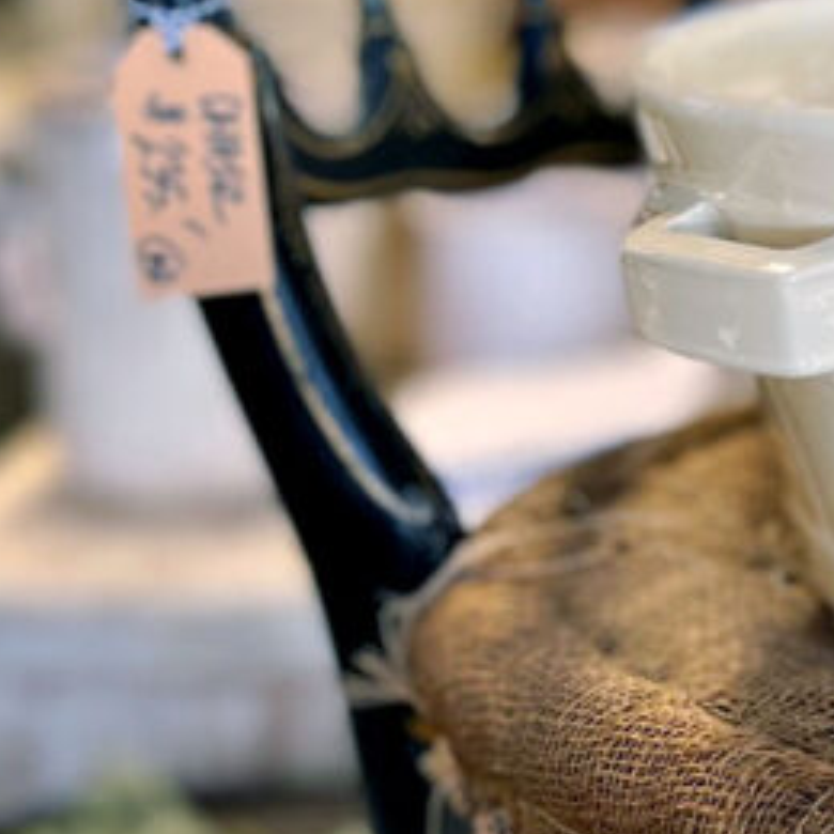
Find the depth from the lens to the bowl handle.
0.680 m.

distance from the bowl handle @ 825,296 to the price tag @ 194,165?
0.220 m.

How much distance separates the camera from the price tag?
0.825 m.

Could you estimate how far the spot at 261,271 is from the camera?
0.839 m.

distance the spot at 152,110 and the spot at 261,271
0.051 m.

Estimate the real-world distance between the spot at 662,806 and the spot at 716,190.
0.141 m.

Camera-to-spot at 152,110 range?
0.822 m.

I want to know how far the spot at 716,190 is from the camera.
0.724 m.

